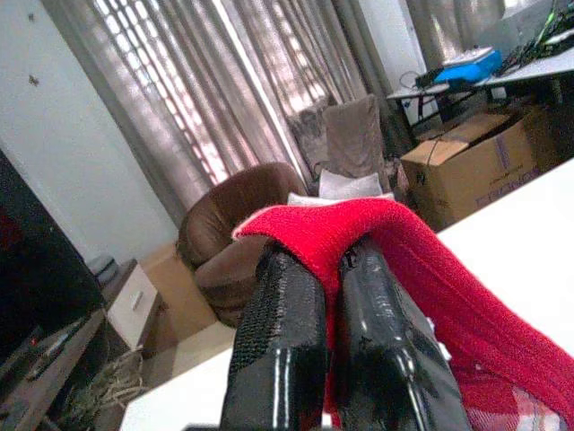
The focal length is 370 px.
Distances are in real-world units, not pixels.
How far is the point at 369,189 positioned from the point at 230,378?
3.954 feet

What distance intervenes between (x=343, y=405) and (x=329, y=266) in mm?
25

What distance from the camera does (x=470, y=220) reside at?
65.3 cm

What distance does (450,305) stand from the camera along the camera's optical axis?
103 mm

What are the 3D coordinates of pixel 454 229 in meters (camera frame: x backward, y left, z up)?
(-0.651, -0.291, -0.027)

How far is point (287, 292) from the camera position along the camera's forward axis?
6.4 centimetres

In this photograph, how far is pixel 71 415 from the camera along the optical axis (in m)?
1.081

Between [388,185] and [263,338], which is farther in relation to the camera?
[388,185]

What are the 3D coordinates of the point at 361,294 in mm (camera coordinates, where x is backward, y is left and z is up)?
(-65, -13, -14)

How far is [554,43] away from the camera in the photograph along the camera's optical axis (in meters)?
1.210

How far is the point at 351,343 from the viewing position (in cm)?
6.1

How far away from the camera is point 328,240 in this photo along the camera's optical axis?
0.075 metres

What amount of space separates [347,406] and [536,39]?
1664 millimetres

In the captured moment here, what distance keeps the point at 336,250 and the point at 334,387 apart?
2.5cm

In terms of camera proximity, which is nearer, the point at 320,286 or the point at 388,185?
the point at 320,286

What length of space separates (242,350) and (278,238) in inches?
0.91

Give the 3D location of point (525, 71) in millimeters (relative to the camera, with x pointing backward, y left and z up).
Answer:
(-1206, -775, 473)

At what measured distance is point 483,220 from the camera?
63.0 cm

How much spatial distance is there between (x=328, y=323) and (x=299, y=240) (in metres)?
0.017

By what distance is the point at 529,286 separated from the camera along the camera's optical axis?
44.9cm
